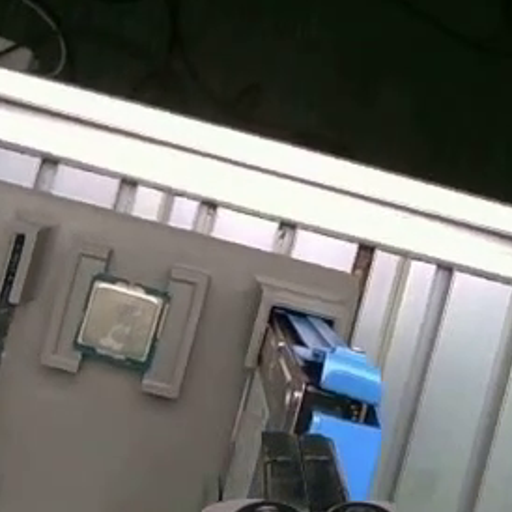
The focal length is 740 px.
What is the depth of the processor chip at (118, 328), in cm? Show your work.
True size ≈ 3.5 cm
Edges: (109, 358), (132, 285)
Apparent size = √((132 − 109)² + (358 − 285)²) = 77 px
Distance = focal length × true size ÷ apparent size = 740 × 3.5 ÷ 77 = 33.6 cm
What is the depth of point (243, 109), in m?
1.182
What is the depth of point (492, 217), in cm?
36.1
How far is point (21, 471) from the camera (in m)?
0.344
